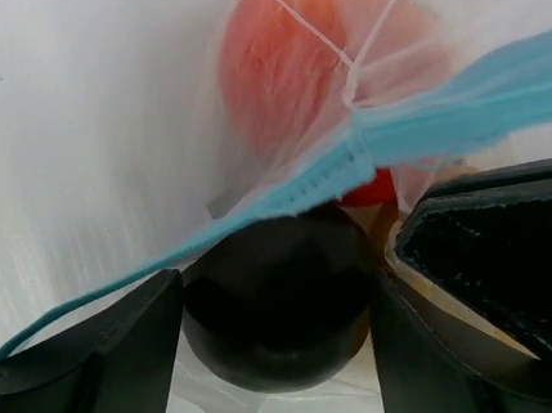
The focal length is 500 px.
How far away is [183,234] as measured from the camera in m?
0.186

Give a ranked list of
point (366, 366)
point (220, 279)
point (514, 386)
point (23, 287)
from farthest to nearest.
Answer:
point (366, 366) > point (23, 287) > point (220, 279) > point (514, 386)

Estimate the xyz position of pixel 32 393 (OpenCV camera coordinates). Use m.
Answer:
(-0.033, 0.025, 0.066)

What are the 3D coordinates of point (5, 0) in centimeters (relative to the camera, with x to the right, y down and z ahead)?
(-9.3, -7.1, 17.1)

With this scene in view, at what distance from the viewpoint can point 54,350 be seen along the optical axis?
86 mm

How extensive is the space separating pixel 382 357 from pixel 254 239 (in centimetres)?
5.0

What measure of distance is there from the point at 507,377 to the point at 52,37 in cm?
17.3

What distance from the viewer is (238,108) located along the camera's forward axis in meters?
0.189

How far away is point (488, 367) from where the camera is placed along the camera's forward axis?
3.07 inches

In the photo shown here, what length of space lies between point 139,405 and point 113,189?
89mm

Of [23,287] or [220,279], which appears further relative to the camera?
[23,287]

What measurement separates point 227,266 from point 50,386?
0.069 m

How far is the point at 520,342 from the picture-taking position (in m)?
0.084

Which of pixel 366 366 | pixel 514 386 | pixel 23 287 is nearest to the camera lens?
pixel 514 386

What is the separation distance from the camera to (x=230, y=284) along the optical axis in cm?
13.5

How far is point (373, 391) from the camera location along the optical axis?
0.682 feet

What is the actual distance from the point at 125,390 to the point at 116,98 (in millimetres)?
112

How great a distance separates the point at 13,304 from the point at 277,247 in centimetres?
10.1

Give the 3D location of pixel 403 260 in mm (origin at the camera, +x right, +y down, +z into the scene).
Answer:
(23, 10, 91)

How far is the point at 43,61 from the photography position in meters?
0.174

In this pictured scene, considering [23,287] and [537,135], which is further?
[537,135]

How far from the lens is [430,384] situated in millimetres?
98

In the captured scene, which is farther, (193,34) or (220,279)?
(193,34)
